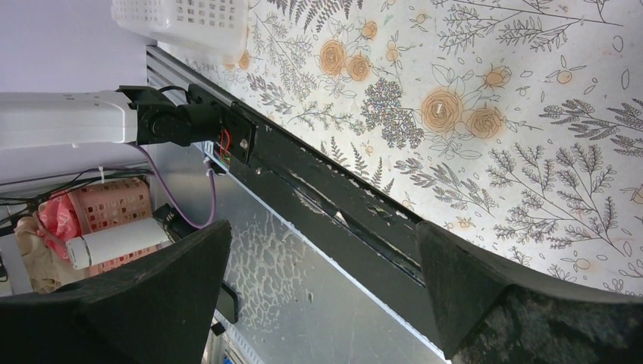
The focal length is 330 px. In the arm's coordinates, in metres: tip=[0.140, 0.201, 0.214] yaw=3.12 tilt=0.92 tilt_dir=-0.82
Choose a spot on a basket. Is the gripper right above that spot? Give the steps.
Basket: at (199, 24)
Going straight down, the gripper lands at: (479, 159)
Offset right in the image ≈ -0.371 m
Offset up in the image ≈ 0.157 m
Image right, in the arm's axes = (cos(yaw), sin(yaw)) = (cos(3.12), sin(3.12)) = (-1.000, 0.022)
Image up, in the arm's axes = (-sin(yaw), cos(yaw)) = (-0.022, -1.000)
Move = offset right × image right + offset up × image up = -0.371 × (-1.000, 0.022) + 0.157 × (-0.022, -1.000) = (0.368, -0.165) m
Goal = tip + move = (0.140, 0.201) + (0.368, -0.165) = (0.508, 0.036) m
Length of the move = √(0.368² + (-0.165)²) = 0.403 m
Lined up (within 0.02 m)? 0.403 ≥ 0.02, so no
